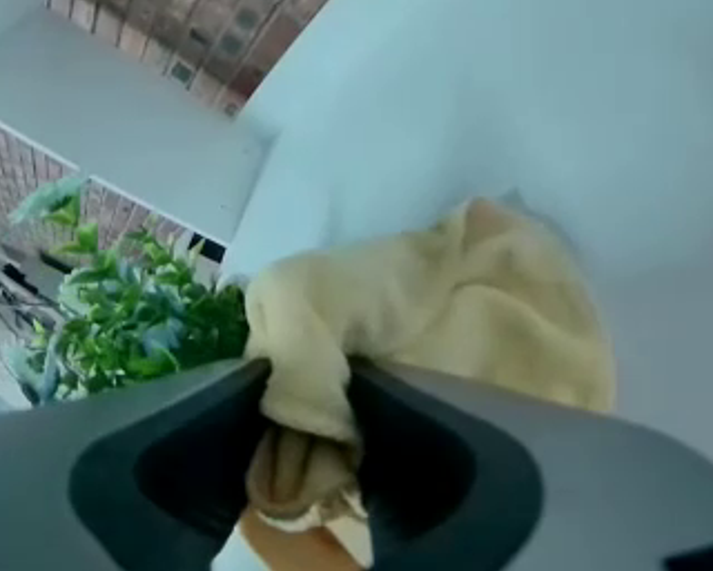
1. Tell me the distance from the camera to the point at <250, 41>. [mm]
about 460 millimeters
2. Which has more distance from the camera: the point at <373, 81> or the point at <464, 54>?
the point at <373, 81>
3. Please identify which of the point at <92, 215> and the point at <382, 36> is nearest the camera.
the point at <382, 36>
